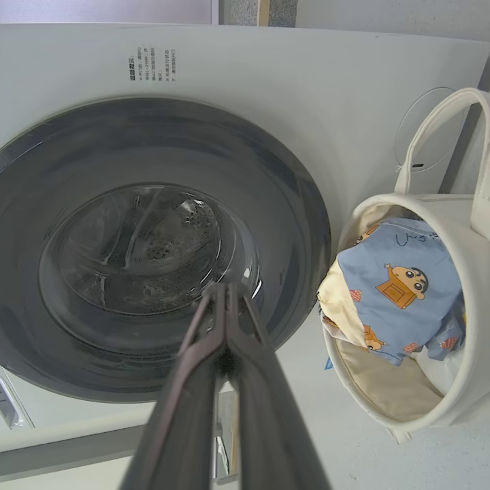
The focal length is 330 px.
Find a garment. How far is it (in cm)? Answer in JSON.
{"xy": [397, 267], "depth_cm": 39.1}
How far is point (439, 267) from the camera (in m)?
0.36
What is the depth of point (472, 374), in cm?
30.2
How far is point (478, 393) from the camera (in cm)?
32.5
